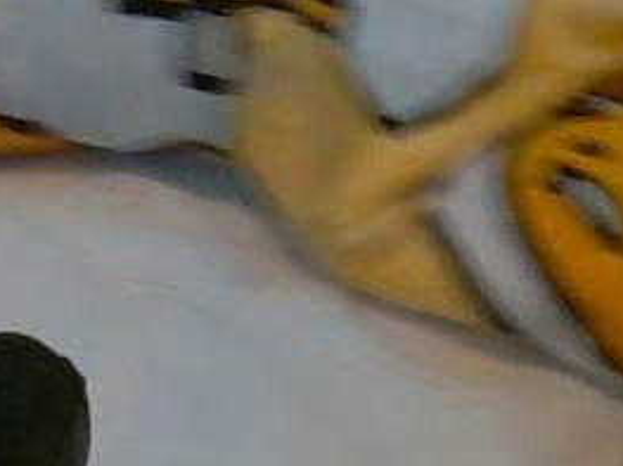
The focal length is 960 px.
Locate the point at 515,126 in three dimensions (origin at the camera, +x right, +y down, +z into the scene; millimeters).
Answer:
(62, -32, 294)

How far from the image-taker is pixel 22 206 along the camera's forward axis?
1.076 feet

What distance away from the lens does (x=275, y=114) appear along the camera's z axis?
0.960 feet

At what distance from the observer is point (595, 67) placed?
0.986 ft

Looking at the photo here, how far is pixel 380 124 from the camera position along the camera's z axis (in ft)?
1.00

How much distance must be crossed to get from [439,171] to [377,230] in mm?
26

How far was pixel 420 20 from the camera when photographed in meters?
0.32

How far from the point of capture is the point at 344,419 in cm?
26.3

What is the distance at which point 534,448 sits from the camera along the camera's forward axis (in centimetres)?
24.9

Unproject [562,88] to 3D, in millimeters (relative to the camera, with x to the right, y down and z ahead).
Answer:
(77, -44, 297)

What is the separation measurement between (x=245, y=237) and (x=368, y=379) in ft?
0.22

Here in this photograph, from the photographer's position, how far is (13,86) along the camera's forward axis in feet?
1.06

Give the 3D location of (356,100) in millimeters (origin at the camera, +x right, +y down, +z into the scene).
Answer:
(14, -41, 302)

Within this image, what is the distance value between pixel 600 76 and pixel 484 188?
0.06 meters

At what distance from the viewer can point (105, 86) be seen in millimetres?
309

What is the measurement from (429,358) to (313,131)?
0.08 metres

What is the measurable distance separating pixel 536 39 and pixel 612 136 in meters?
0.05

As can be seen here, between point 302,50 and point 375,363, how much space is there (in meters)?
0.10
